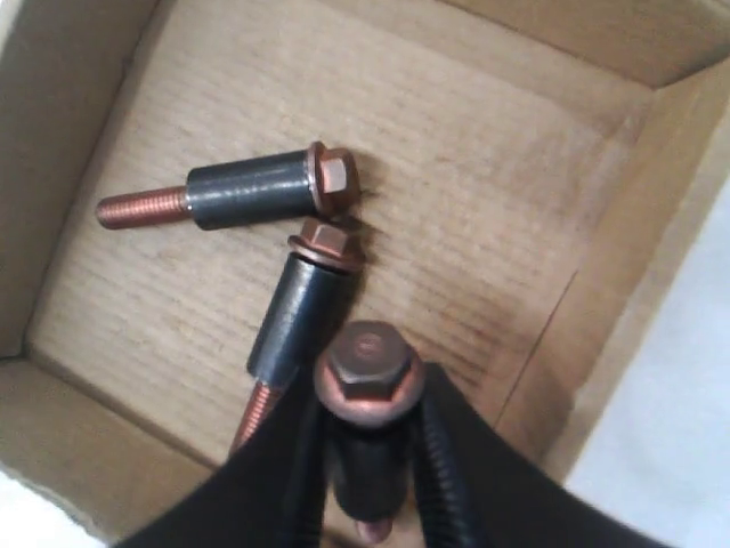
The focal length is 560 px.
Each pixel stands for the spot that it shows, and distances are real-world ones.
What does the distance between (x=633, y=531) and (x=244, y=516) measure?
4.4 cm

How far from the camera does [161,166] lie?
0.17 m

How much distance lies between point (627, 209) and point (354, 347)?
7.2 cm

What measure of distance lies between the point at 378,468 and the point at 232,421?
0.236ft

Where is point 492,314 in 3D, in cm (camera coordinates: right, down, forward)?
(3.3, 1.7, 14.7)

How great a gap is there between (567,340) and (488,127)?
2.27 inches

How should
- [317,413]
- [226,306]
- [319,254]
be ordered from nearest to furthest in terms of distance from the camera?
[317,413] < [319,254] < [226,306]

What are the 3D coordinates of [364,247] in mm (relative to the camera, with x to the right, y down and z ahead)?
(-1, -1, 154)

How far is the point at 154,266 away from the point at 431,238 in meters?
0.08

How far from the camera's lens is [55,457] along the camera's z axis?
146 mm

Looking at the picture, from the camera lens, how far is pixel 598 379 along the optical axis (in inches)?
4.16

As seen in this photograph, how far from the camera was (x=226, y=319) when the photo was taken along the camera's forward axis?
0.16m

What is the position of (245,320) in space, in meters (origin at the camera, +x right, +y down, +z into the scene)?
(-0.035, 0.020, 0.162)

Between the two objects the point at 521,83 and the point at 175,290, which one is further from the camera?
the point at 175,290

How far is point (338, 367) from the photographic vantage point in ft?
0.31

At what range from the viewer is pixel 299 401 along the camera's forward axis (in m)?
0.10

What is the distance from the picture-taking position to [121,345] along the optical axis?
0.17 m

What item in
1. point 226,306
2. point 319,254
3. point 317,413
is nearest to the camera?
point 317,413

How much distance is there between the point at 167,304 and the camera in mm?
167

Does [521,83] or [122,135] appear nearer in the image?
[521,83]

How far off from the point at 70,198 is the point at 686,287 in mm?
171

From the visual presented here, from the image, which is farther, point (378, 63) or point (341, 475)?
point (378, 63)

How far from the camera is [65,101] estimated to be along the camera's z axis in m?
0.15
